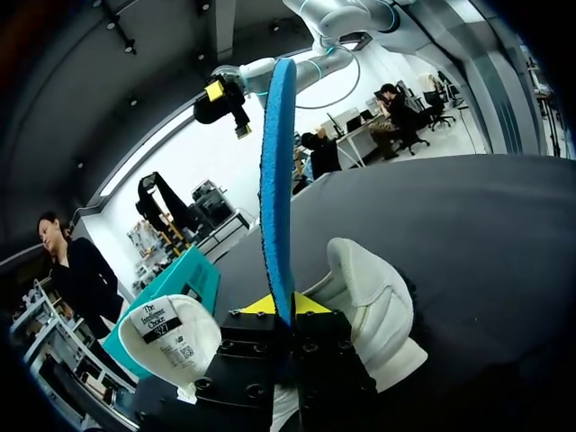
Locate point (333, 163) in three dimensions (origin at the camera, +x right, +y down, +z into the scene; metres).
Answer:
(0.560, -0.683, 2.149)

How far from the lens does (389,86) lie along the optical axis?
82.42 inches

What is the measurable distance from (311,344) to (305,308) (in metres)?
0.024

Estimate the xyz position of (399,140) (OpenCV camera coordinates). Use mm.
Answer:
(2071, -1468, 2831)

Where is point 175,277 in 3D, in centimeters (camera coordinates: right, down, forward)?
(-24.7, 12.7, 36.0)

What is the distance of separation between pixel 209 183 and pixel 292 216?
7.319 feet

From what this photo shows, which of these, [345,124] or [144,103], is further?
[345,124]

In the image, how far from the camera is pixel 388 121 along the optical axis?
8.027 ft

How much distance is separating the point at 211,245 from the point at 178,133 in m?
2.006

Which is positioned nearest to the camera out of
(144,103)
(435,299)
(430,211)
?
(435,299)

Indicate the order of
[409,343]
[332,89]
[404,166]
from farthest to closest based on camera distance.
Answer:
[332,89], [404,166], [409,343]

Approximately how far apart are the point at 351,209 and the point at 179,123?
10.254 feet

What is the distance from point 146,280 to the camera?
244.3cm

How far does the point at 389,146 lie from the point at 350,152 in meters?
0.729

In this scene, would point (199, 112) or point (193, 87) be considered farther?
point (193, 87)

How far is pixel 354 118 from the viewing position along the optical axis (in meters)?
2.775

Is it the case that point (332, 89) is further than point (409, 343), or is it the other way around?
point (332, 89)

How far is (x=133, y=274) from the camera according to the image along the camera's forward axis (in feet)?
8.233

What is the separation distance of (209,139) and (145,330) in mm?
3210

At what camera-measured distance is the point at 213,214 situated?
2.525 metres

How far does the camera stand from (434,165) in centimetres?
32.7

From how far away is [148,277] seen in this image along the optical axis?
2.463 m

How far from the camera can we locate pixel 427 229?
8.43 inches
